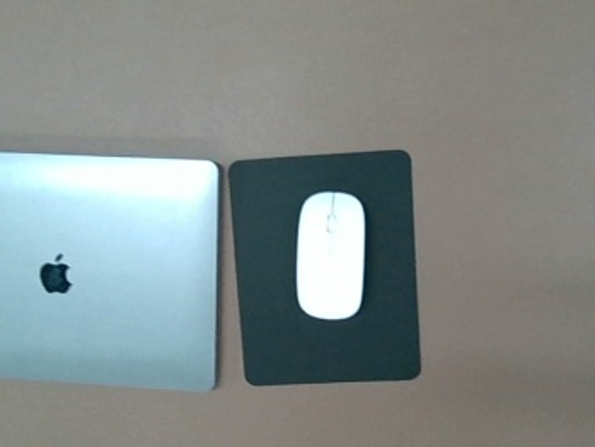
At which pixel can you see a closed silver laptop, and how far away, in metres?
[58, 268], 0.619 metres

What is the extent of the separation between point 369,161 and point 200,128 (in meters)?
0.153

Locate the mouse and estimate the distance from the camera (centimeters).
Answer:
[331, 253], 57.5 centimeters

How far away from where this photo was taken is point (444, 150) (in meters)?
0.580

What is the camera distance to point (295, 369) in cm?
60.6

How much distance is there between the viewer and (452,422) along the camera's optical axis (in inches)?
23.25

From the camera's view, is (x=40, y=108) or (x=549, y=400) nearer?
(x=549, y=400)

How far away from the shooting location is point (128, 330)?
2.016ft

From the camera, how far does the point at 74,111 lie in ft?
2.031

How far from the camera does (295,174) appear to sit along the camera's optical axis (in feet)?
1.959

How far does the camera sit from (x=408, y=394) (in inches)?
23.40

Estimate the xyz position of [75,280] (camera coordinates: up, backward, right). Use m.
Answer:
(-0.053, -0.618, -0.202)

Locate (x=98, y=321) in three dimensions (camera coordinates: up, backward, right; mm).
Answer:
(-91, -618, -183)

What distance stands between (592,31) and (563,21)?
0.086 feet

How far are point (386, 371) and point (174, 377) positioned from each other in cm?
19.6

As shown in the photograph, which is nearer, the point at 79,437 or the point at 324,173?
the point at 324,173

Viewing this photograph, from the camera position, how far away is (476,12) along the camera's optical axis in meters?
0.571

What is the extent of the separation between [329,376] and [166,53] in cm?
32.5

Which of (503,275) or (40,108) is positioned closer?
(503,275)
